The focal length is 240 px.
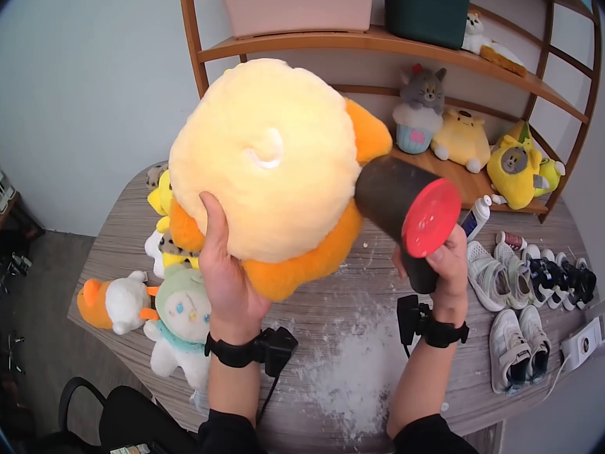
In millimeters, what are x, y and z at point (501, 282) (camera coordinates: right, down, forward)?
(451, 129, 397)

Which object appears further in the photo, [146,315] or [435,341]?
[146,315]

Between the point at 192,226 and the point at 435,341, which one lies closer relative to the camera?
the point at 192,226

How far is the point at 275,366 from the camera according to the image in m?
0.245

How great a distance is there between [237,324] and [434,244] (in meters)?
0.195

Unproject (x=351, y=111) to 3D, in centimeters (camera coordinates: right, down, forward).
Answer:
(4.2, -9.8, 18.4)

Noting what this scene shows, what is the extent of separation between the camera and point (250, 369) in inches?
10.21

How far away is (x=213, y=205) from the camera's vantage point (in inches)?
7.13

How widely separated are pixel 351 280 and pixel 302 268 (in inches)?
11.84

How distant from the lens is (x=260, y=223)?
0.179 m

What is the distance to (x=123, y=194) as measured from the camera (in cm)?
74.7

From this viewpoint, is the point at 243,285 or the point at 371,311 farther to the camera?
the point at 371,311

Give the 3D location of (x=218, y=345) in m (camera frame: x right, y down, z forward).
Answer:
(-0.094, 0.133, 0.234)

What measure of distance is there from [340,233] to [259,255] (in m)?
0.070

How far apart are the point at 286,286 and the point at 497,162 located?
2.246 feet

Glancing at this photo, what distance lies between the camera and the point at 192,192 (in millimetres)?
191

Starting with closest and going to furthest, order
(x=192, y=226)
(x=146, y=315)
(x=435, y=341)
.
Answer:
(x=192, y=226) < (x=435, y=341) < (x=146, y=315)

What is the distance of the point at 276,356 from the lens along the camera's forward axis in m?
0.236

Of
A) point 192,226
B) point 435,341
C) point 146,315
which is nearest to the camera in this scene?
point 192,226

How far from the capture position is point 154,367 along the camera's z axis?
31.2cm

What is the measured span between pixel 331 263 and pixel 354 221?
4.3 centimetres

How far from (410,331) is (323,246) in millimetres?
200

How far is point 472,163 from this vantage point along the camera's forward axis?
56.5 cm
